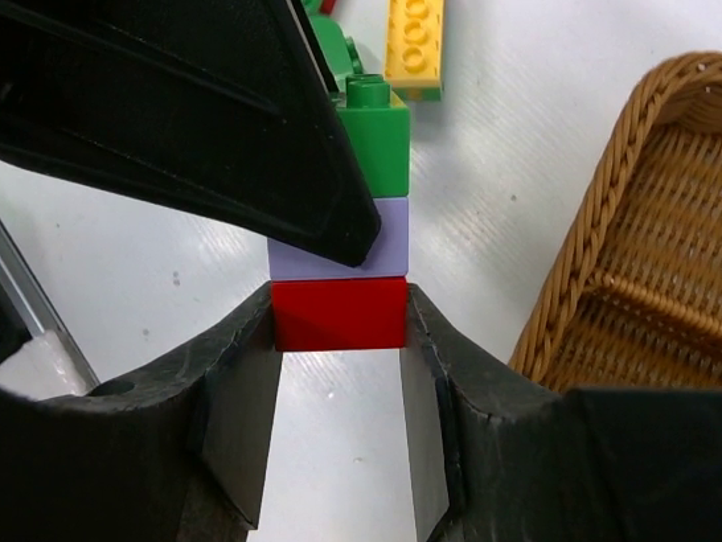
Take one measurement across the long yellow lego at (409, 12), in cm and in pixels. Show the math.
True size ~ 3.3 cm
Opposite edges: (388, 12), (444, 14)
Size in the image = sqrt((444 - 388)**2 + (14 - 12)**2) = 56 px
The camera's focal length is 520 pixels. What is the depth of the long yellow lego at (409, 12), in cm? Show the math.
Distance = focal length * true size / size in the image = 520 * 3.3 / 56 = 30.6 cm
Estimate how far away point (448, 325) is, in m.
0.11
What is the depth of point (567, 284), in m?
0.24
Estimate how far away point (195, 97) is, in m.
0.09
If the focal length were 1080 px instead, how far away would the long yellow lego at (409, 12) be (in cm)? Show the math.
Distance = focal length * true size / size in the image = 1080 * 3.3 / 56 = 63.6 cm
